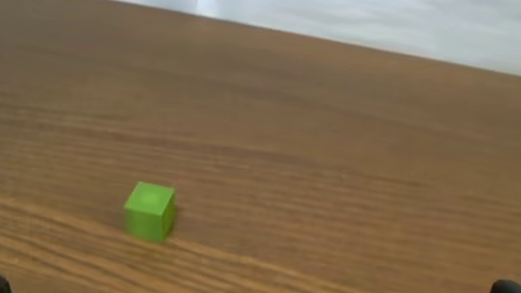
Prompt: If the camera swivels sideways, in which direction, left or right, is the green cube located at <150, 210> lost before it is ever centred?
1: right
2: left
Response: 1

Prompt: Which way, right or left, should you tell someone standing in front of the camera and facing it to turn so the green cube located at <150, 210> is straight ahead?
1: right
2: left
Response: 1

